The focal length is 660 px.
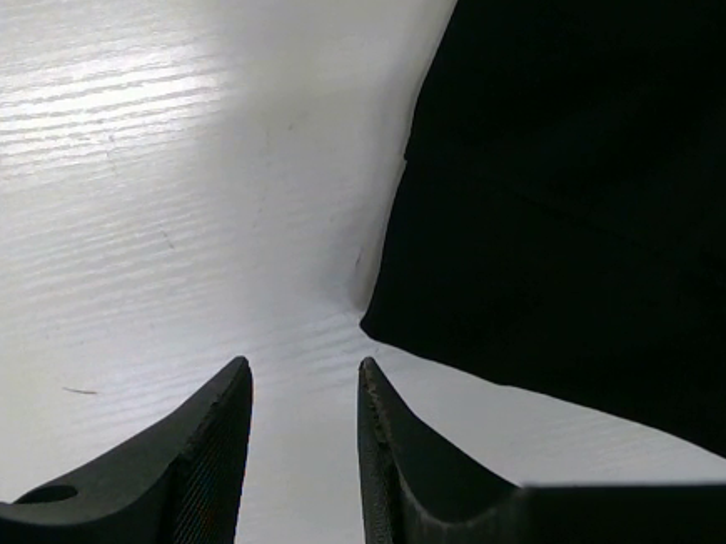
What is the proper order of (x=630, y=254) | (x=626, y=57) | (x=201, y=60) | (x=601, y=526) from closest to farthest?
(x=601, y=526) → (x=201, y=60) → (x=626, y=57) → (x=630, y=254)

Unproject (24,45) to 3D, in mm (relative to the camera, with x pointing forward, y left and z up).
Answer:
(205, 108, 72)

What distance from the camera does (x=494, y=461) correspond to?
0.921 feet

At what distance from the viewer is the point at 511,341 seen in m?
0.26

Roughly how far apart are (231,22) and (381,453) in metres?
0.17

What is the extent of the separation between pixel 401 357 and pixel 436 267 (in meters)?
0.04

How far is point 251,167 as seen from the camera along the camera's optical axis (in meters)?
0.23

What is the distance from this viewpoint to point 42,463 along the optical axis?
24.8cm

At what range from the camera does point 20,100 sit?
0.686 feet

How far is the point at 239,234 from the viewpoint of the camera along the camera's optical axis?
23.4 centimetres

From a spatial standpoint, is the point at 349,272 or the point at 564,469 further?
the point at 564,469

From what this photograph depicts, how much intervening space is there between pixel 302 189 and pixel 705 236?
0.16 m

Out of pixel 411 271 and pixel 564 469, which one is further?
pixel 564 469

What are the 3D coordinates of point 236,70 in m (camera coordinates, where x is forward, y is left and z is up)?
(0.217, 0.042, 0.067)

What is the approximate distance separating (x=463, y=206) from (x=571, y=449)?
12.2 centimetres

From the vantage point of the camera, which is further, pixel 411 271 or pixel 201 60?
pixel 411 271

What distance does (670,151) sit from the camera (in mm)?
248

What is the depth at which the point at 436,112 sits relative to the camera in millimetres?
230

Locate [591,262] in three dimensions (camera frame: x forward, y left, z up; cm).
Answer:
(25.6, -8.7, 0.3)

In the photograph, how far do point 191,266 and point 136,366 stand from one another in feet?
0.15

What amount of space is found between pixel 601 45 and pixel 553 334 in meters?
0.11

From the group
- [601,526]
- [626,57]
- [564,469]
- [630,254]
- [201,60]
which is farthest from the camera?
[564,469]

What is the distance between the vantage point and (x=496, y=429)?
0.28 meters
